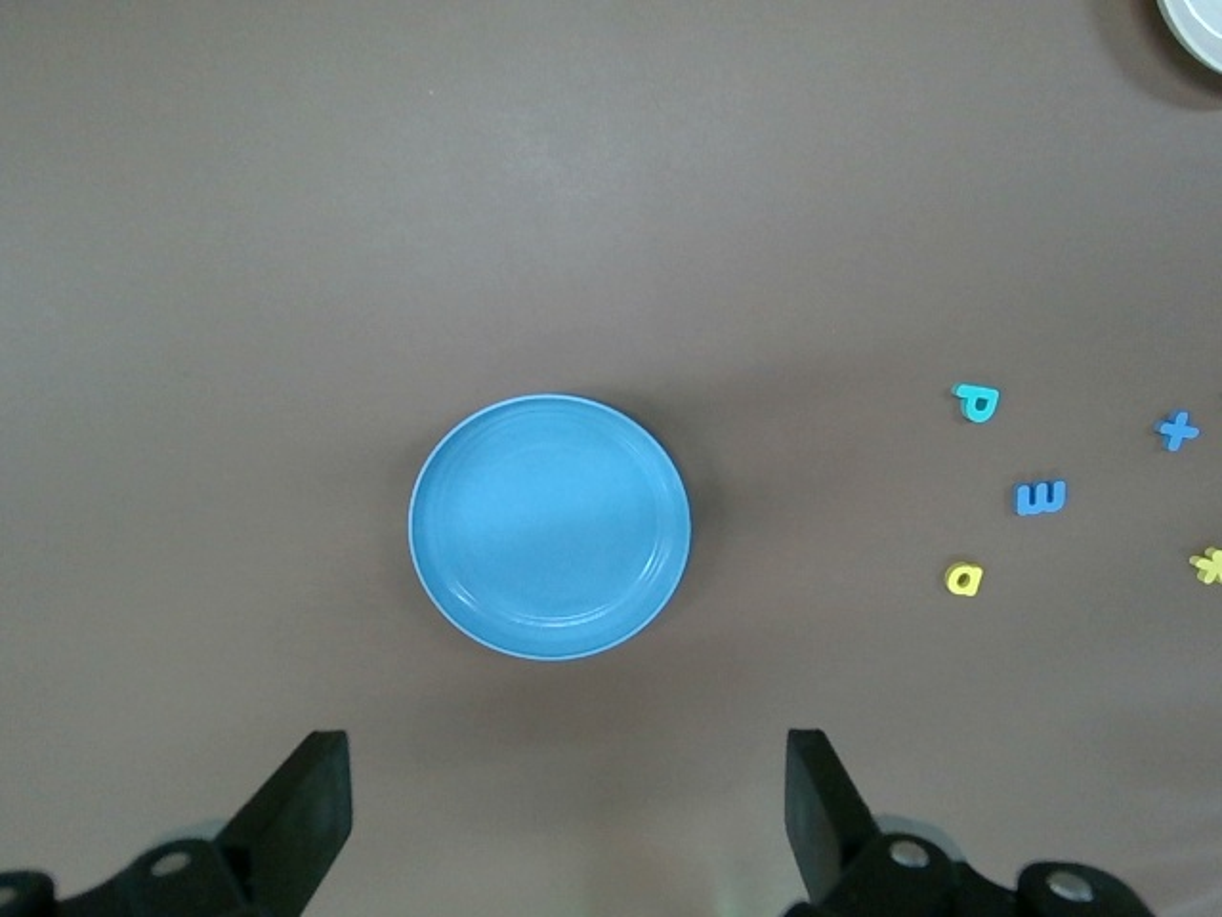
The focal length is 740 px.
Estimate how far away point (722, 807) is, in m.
0.615
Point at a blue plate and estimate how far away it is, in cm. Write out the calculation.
Location: (548, 516)
Opposite edges: (417, 482), (683, 571)
Size in the image = sqrt((683 - 417)^2 + (571 - 482)^2) = 280 px
Real size: about 19.8 cm
Depth = focal length * real size / size in the image = 740 * 19.8 / 280 = 52.3 cm
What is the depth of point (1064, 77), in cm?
48.1
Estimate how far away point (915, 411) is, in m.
0.534
